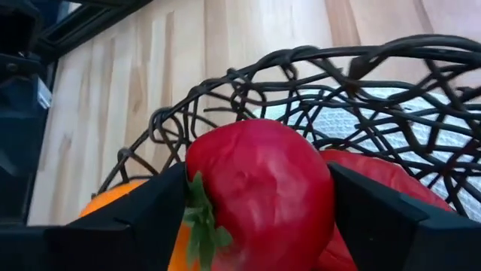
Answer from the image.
Prompt: Q: lateral offset of the red fruit seen at 258,187 from the end effector's fingertips. (in cm) Tell me briefly.
Response: 0.4cm to the left, roughly.

